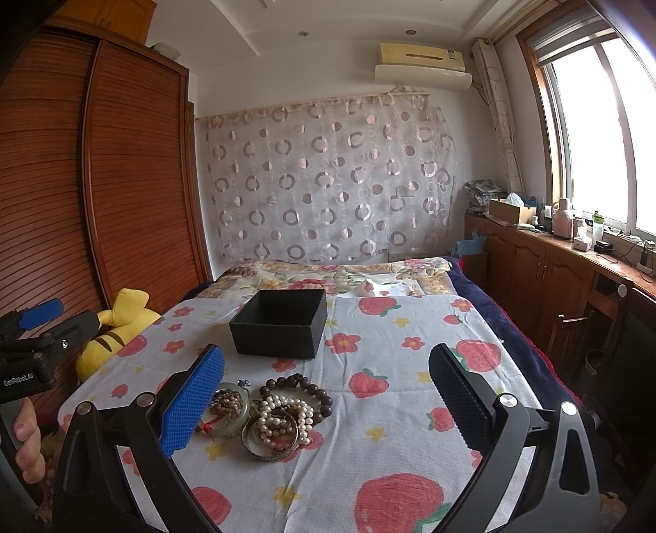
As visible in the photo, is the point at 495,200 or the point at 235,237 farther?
the point at 235,237

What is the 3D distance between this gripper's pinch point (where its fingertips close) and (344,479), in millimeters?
152

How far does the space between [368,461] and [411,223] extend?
7.013 feet

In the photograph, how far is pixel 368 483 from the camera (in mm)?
164

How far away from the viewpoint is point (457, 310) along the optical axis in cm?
43.0

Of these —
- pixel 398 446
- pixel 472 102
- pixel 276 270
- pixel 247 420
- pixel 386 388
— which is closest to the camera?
pixel 398 446

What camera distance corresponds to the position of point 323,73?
1721 mm

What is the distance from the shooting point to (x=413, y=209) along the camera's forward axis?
6.773 feet

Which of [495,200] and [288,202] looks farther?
[288,202]

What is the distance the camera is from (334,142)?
194.2cm

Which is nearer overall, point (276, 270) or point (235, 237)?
point (276, 270)

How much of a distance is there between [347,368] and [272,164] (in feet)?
6.91

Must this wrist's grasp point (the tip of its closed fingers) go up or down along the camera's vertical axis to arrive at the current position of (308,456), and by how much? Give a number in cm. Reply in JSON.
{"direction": "down", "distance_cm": 13.8}

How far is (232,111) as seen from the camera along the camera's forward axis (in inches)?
74.50

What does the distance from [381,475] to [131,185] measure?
1.24 meters

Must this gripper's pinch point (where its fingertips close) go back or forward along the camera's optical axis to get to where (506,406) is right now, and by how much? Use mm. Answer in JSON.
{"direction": "back", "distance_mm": 75}

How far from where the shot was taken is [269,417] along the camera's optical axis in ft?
0.74

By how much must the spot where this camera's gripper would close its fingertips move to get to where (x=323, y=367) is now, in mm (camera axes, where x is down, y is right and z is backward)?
(88, -6, -201)

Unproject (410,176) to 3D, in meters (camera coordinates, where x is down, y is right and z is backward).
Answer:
(-0.858, 0.716, -1.970)

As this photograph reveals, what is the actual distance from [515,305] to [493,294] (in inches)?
11.34

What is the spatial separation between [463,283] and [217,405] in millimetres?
1228

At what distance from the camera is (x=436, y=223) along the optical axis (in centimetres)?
206.9

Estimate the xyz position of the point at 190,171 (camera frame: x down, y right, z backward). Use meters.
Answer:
(-0.622, -0.808, -1.242)

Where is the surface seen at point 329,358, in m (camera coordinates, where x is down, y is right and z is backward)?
(0.117, 0.004, -0.349)

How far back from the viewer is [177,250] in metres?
1.19

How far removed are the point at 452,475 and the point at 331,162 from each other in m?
2.18

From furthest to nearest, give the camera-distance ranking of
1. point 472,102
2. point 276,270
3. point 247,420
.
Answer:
point 472,102 → point 276,270 → point 247,420
